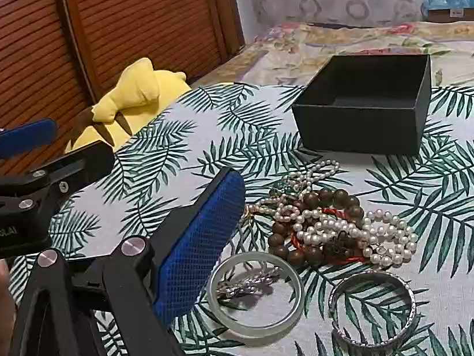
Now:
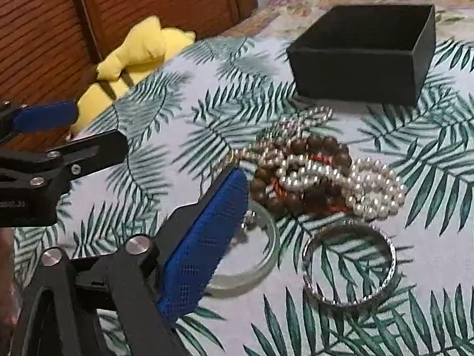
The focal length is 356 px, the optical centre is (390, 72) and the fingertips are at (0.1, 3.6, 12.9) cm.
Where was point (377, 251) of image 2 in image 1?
[396, 296]
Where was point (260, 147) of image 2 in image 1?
[274, 202]
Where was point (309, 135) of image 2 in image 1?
[320, 189]
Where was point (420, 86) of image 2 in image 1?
[420, 136]
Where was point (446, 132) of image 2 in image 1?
[448, 181]
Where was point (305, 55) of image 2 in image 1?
[310, 110]
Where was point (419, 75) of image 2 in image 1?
[420, 126]
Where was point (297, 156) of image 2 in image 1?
[312, 210]
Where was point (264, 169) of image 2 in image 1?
[281, 224]
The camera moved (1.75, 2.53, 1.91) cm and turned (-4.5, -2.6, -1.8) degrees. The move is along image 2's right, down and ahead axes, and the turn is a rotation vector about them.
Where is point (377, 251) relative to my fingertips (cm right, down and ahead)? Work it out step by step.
Match in image 1: (396, 296)
Lens distortion: large, but it has little effect on this depth
With the camera's turn undone = (396, 296) rotated by (4.5, 2.6, 1.8) degrees = (405, 259)
Disparity in x = 405 - 377 = 28 px
Pixels from centre = 405 - 390 = 15 px
Depth = (focal length × move right - pixels from centre × move ahead) / disparity = (356 × 1.75 - 15 × 1.91) / 28 = (623 - 28.65) / 28 = 594.35 / 28 = 21.2 cm
Right of the camera ≈ -0.9 cm
Down from the camera ≈ 11.7 cm
From the fingertips = (right, down, depth) - fingertips = (-0.9, 11.7, 21.2) - (0.1, 3.6, 12.9) = (-1.0, 8.1, 8.3) cm
Between the fingers? no
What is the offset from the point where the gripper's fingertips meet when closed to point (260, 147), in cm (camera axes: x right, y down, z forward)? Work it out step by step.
Match in image 1: (274, 202)
Lens distortion: too large to triangulate
Depth ≈ 28.9 cm
Right of the camera ≈ -11.2 cm
Down from the camera ≈ 6.5 cm
From the fingertips = (right, down, depth) - fingertips = (-11.2, 6.5, 28.9) - (0.1, 3.6, 12.9) = (-11.3, 2.9, 16.0) cm
Between the fingers? no
